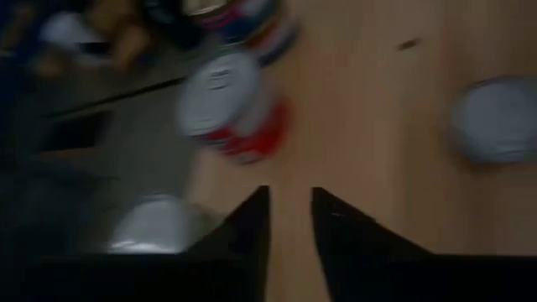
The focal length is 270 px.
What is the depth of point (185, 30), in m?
2.192
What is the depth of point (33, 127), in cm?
296.5
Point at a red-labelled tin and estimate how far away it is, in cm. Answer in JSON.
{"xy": [232, 109], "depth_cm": 20.6}
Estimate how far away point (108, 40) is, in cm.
249.5
